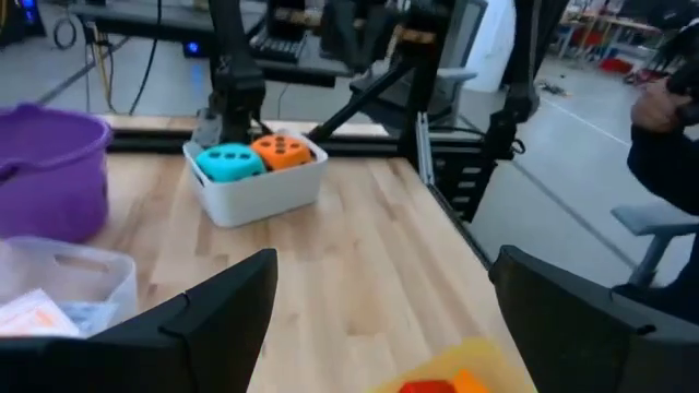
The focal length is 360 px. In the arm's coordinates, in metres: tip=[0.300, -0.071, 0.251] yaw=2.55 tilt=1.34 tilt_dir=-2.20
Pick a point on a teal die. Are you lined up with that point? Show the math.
Teal die: pixel (232, 162)
Going straight down, the gripper lands: below the image
Error right in the image ≈ -0.159 m
Error up in the image ≈ 0.373 m
Image right, in the arm's axes = (cos(yaw), sin(yaw)) = (cos(2.55), sin(2.55)) = (-0.830, 0.558)
Image up, in the arm's axes = (-sin(yaw), cos(yaw)) = (-0.558, -0.830)
Move = error right * image right + error up * image up = -0.159 * (-0.830, 0.558) + 0.373 * (-0.558, -0.830) = (-0.076, -0.398) m
Goal = tip + move = (0.300, -0.071) + (-0.076, -0.398) = (0.224, -0.469) m
Distance to move = sqrt((-0.076)^2 + (-0.398)^2) = 0.405 m
Lined up (within 0.02 m)? 0.405 >= 0.02, so no
